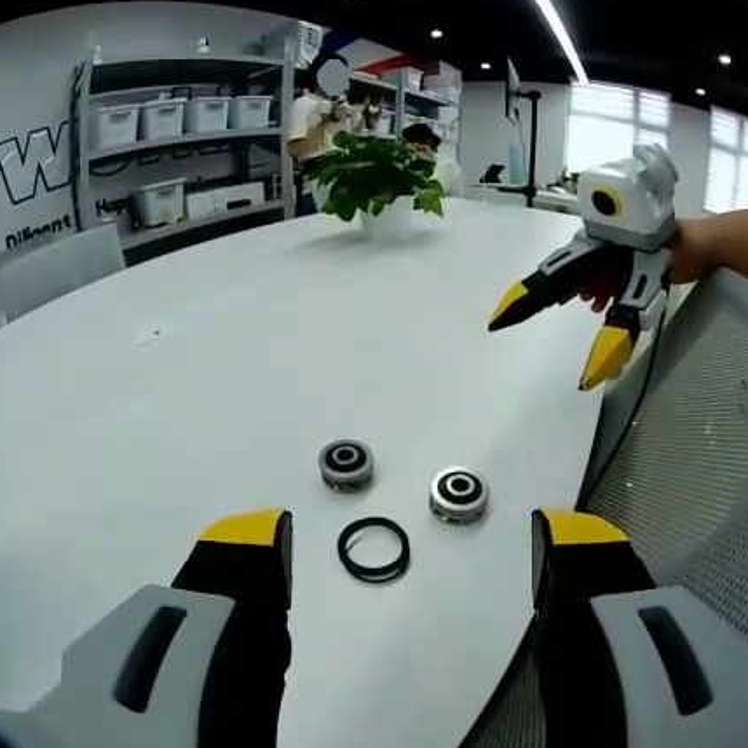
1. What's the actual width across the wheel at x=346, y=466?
4.0 cm
